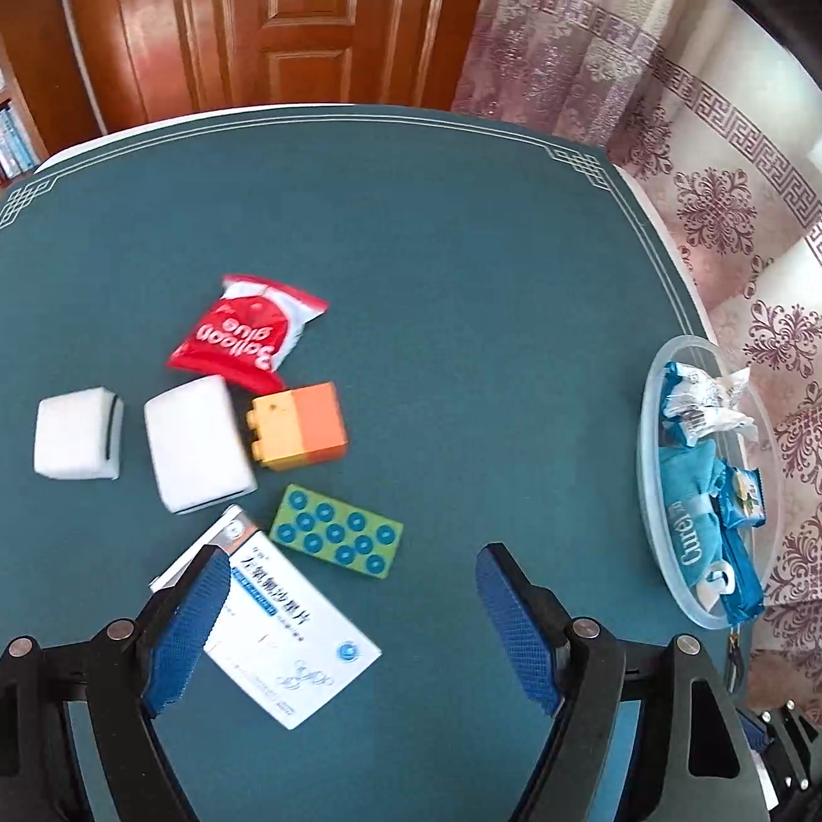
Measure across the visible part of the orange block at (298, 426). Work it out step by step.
Real size ≈ 4.0 cm
Endpoints: (256, 436), (341, 418)
Size in pixels = √((341 - 256)² + (436 - 418)²) = 87 px
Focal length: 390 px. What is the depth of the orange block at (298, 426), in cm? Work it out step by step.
Depth = focal length · real size / size in pixels = 390 · 4.0 / 87 = 17.9 cm
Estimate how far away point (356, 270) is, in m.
0.237
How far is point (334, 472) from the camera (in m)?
0.202
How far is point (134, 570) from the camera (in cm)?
17.9
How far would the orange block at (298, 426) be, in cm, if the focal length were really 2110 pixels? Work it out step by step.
Depth = focal length · real size / size in pixels = 2110 · 4.0 / 87 = 97.0 cm
